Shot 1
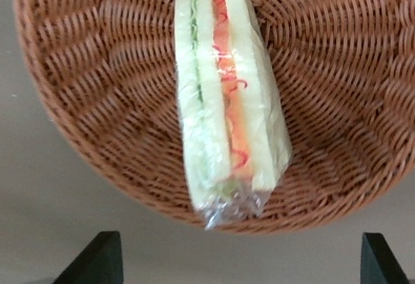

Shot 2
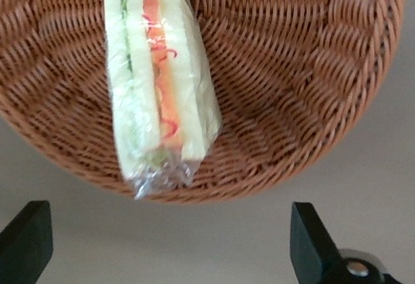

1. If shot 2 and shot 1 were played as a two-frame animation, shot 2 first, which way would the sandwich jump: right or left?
Right
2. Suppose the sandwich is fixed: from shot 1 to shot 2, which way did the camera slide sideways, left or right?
Right
